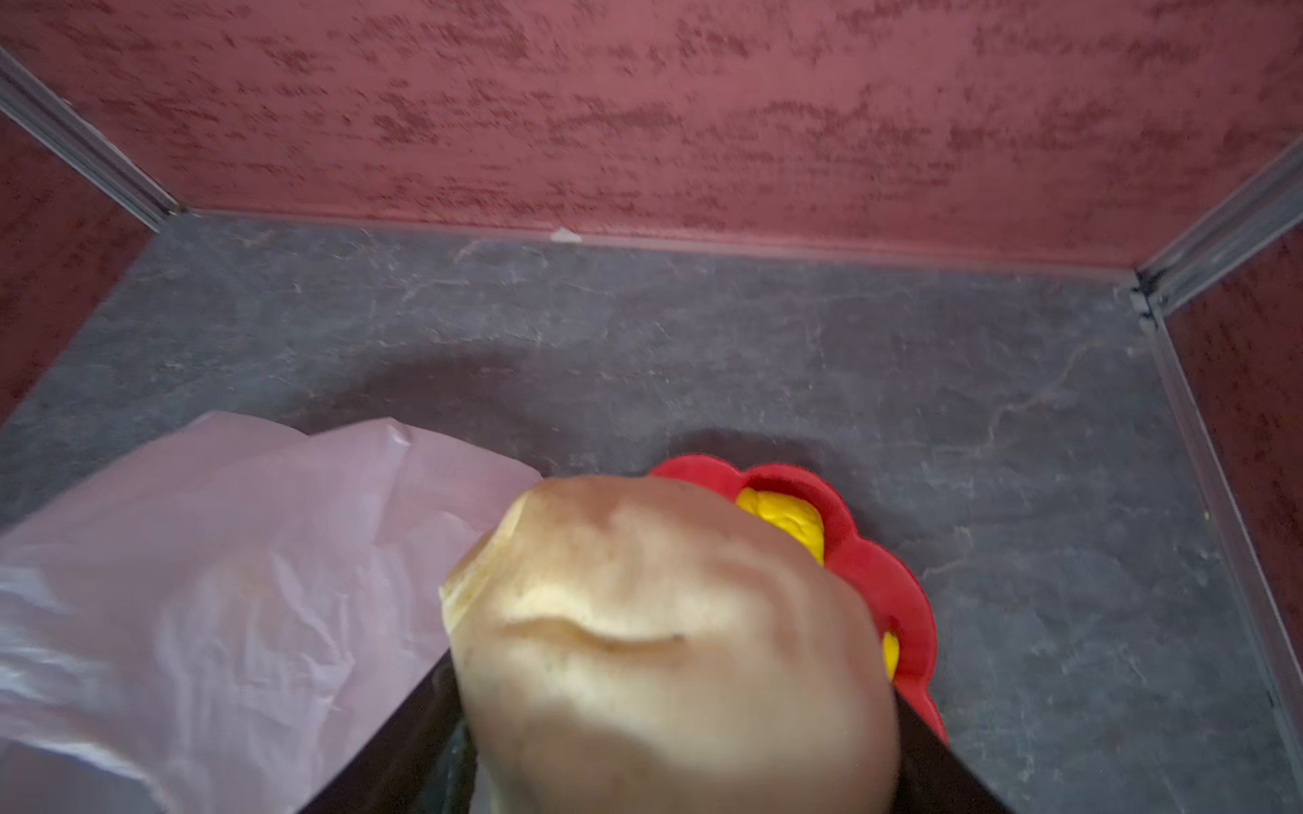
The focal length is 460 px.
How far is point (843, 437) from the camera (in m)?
0.40
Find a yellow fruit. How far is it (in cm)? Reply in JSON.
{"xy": [784, 510], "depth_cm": 30.2}
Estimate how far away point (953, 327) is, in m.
0.43
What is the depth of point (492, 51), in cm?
38.6
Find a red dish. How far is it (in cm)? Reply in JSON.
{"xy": [893, 595], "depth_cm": 30.5}
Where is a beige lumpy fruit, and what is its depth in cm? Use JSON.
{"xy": [667, 656], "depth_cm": 6.6}
